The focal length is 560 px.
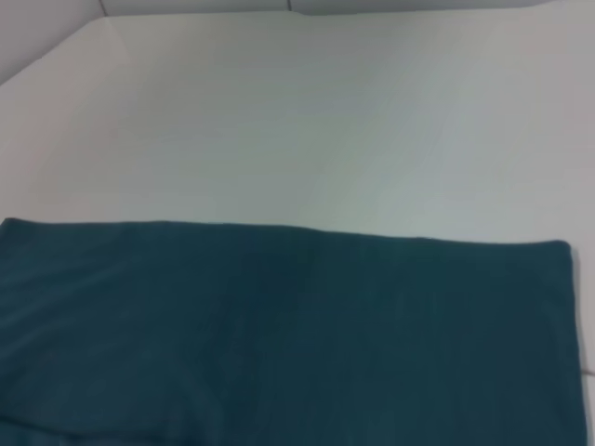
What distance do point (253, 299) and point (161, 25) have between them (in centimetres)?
63.7

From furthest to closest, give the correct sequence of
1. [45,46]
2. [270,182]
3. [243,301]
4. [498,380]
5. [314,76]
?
1. [45,46]
2. [314,76]
3. [270,182]
4. [243,301]
5. [498,380]

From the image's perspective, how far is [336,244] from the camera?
1.541 feet

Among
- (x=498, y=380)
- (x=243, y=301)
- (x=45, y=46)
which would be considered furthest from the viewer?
(x=45, y=46)

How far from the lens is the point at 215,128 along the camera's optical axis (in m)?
0.652

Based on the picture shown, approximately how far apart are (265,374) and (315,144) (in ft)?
0.915

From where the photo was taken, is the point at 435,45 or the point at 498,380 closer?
the point at 498,380

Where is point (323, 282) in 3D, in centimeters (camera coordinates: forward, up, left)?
(44.0, -4.6, -1.5)

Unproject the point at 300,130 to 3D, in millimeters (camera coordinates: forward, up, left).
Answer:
(614, 102, 3)

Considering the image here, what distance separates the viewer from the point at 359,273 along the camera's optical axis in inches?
17.34

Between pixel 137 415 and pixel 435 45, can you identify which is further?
pixel 435 45

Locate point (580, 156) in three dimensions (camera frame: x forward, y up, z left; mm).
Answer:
(496, 59, -241)

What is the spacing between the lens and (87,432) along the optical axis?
0.380 metres

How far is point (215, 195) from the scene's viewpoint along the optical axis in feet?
1.819

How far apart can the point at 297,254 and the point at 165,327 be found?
0.393 feet

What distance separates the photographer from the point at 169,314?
442 millimetres

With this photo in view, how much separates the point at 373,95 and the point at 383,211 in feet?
0.661

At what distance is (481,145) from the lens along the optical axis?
21.05 inches

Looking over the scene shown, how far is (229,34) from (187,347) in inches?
22.34

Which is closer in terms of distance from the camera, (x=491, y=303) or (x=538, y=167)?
(x=491, y=303)

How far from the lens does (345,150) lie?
1.875 ft

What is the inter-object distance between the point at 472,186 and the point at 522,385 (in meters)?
0.198

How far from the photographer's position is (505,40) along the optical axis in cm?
67.1
